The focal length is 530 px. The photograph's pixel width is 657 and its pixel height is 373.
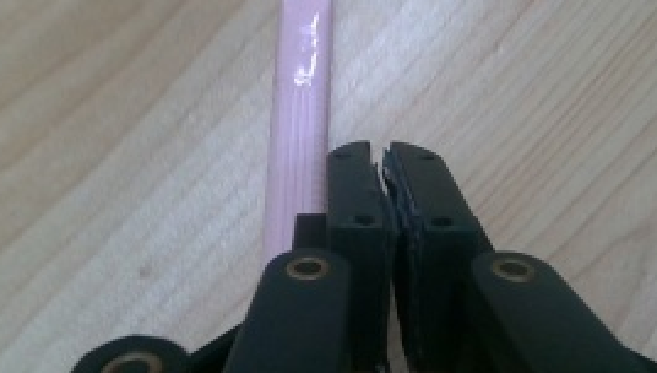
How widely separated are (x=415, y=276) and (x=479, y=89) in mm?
63

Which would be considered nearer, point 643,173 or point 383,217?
point 383,217

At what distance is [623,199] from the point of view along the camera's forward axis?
0.395 ft

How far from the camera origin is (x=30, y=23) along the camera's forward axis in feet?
0.423

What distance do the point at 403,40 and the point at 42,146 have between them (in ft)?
0.287

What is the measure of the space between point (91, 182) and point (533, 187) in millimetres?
100

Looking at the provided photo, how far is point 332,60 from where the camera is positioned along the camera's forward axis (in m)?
0.128

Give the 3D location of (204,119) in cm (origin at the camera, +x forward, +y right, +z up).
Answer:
(12.4, -2.8, 1.6)

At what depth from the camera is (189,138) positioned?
4.83 inches

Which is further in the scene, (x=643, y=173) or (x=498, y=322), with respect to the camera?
(x=643, y=173)

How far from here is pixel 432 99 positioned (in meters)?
0.126

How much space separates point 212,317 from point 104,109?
54 millimetres

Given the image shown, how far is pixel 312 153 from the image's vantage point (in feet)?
0.399

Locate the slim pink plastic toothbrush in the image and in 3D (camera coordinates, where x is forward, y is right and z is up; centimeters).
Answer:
(302,87), at (12.6, -0.6, 2.3)

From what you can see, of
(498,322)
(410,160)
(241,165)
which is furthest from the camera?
(241,165)

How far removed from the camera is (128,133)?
0.402ft

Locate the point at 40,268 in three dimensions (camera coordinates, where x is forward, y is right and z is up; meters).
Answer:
(0.115, -0.062, -0.018)

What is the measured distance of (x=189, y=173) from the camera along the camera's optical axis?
4.75 inches
